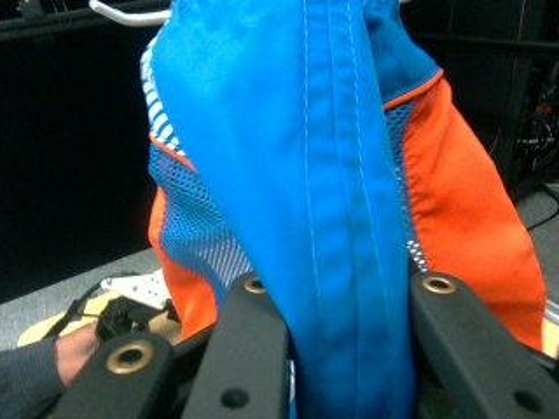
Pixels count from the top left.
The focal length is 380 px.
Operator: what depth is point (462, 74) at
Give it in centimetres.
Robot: Looks like 151.8 centimetres.
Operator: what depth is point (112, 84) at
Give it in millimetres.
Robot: Around 1123 millimetres.
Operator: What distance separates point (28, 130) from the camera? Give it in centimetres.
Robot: It's about 109.5 centimetres away.
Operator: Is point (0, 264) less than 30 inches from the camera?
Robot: no
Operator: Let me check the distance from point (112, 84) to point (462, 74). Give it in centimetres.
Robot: Roughly 130.8 centimetres.
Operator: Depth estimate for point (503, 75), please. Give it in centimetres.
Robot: I'd say 140.3 centimetres.
